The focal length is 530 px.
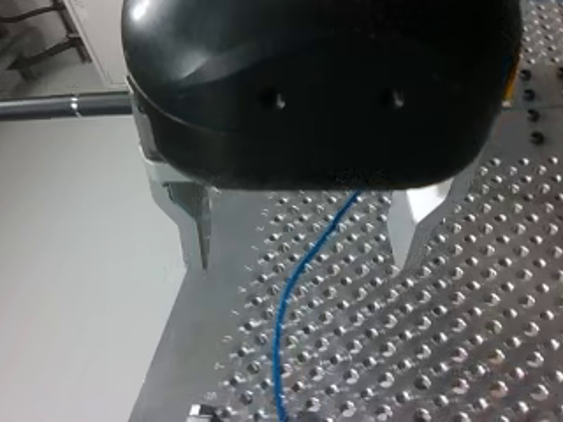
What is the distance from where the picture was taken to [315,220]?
413 mm

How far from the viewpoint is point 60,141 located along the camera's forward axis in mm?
1920

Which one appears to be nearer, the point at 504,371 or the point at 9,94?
the point at 504,371

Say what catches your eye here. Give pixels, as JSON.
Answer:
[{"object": "blue cable", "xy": [291, 283]}]

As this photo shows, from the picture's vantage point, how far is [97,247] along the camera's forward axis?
1.513 meters

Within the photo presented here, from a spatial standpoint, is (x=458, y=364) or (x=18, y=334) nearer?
(x=458, y=364)

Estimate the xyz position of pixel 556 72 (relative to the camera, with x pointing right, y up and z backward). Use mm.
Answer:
(241, 121, -483)

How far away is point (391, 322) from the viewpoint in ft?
1.114

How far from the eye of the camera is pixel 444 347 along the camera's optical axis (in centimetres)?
31.9

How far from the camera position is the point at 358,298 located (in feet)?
1.168

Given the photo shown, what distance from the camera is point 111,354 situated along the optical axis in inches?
49.54

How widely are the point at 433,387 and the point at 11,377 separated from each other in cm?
124.1

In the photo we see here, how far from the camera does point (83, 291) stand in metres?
1.412

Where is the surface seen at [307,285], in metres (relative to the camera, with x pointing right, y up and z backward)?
(0.018, -0.052, -0.369)

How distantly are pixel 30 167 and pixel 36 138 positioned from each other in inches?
6.92

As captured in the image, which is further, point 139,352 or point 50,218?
point 50,218

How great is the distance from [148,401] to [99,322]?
1.081 meters

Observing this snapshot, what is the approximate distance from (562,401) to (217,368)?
19.4cm
